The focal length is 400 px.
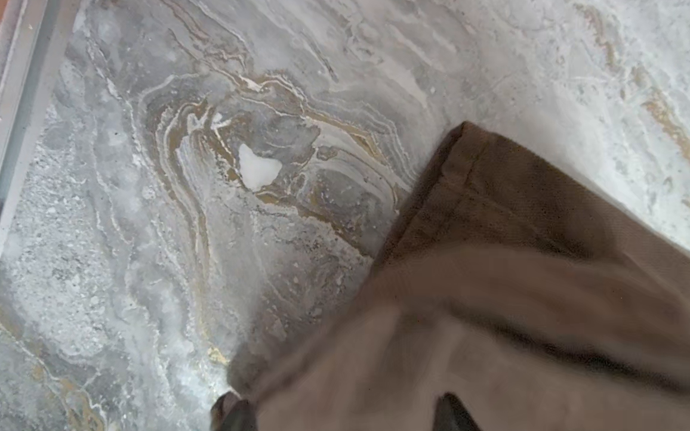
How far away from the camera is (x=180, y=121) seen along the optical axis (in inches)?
7.34

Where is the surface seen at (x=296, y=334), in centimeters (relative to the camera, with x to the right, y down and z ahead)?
(-2.4, 5.5, 20.4)

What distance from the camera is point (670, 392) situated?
0.657 ft

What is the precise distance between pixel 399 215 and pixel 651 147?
0.407ft

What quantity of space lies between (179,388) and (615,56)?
0.849 feet

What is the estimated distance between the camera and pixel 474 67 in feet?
0.601

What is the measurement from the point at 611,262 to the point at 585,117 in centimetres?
6.5

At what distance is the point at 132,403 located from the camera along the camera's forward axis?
0.210 metres

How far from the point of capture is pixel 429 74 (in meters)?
0.183

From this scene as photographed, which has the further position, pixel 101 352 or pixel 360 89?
pixel 101 352

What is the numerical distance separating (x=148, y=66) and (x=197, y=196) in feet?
0.198

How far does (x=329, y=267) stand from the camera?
0.199m

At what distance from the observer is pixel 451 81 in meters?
0.184

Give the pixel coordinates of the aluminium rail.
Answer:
(19, 130)

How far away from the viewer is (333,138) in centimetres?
18.8

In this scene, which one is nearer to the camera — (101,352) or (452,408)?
(452,408)

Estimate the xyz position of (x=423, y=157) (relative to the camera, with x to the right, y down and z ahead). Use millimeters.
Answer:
(37, -26, 190)

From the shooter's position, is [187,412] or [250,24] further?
[187,412]
